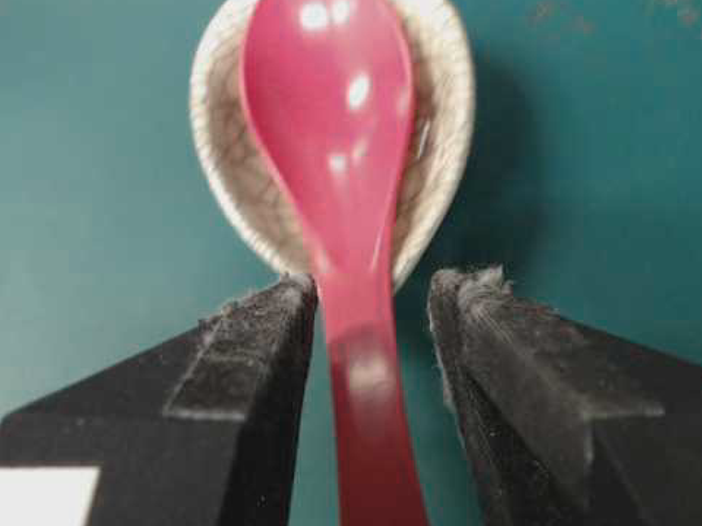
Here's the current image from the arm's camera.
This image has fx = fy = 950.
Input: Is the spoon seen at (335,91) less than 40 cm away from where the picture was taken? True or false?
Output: true
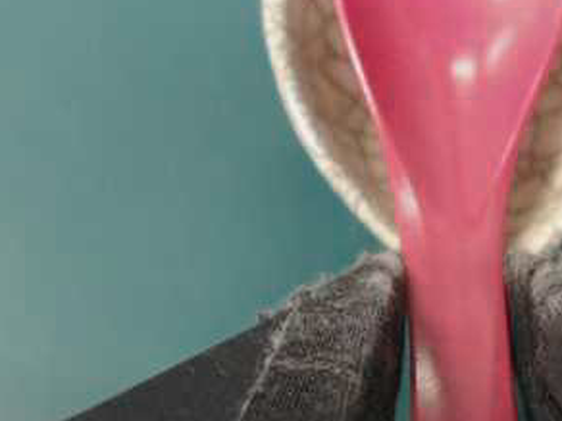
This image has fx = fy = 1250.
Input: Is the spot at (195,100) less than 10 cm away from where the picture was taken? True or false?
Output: false
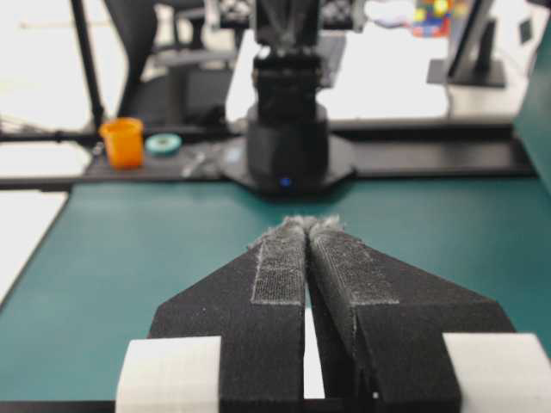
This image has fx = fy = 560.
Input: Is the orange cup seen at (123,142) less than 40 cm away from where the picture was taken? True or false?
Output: false
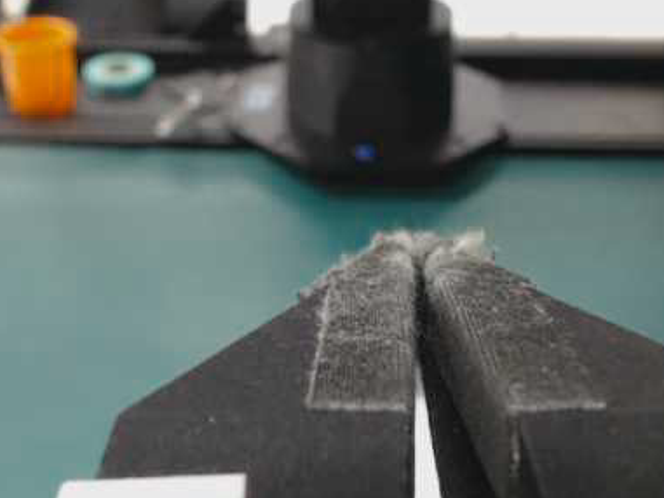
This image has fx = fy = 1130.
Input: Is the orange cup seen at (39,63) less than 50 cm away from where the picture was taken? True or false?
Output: false
